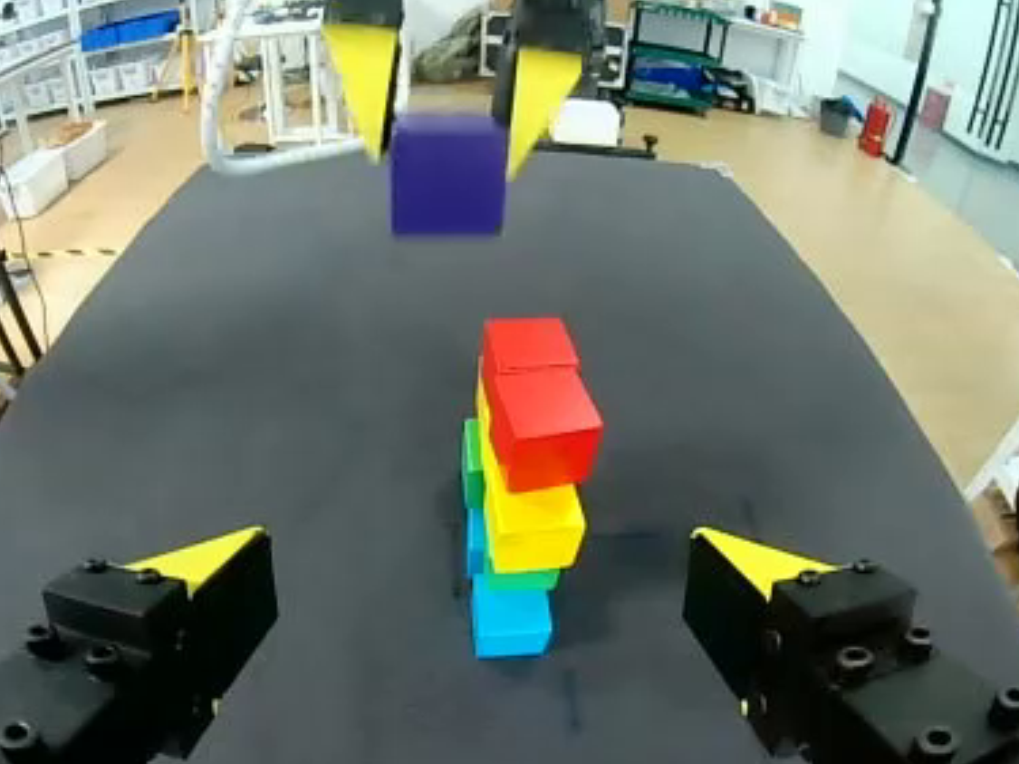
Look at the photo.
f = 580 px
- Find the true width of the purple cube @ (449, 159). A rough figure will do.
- 3 cm.
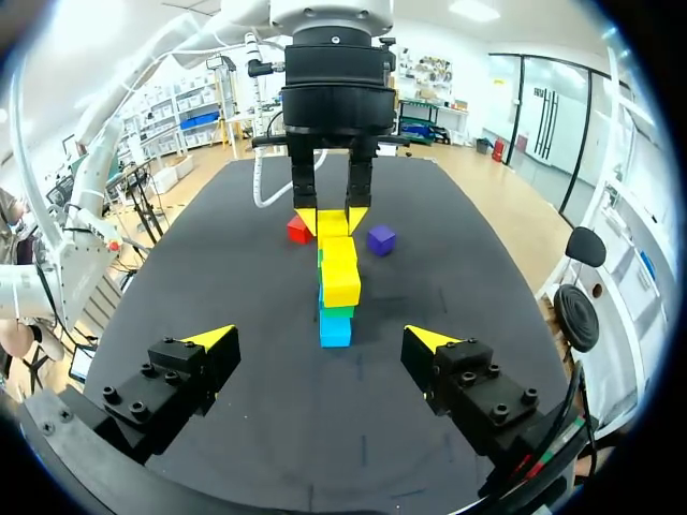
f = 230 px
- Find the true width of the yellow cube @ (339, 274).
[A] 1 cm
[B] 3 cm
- B
